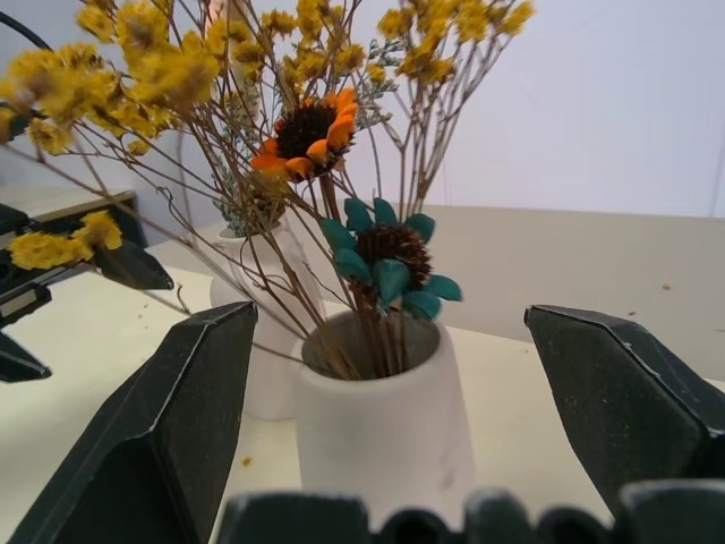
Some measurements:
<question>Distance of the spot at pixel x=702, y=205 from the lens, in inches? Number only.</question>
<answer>23.0</answer>
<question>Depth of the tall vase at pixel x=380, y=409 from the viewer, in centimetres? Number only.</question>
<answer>14.3</answer>
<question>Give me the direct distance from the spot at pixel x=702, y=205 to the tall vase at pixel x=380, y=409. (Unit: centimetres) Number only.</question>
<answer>64.0</answer>
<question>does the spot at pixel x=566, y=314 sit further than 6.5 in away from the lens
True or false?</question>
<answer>false</answer>
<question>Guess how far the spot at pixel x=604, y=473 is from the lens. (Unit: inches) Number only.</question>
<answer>3.0</answer>
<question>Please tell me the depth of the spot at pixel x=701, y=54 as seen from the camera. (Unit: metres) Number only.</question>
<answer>0.527</answer>
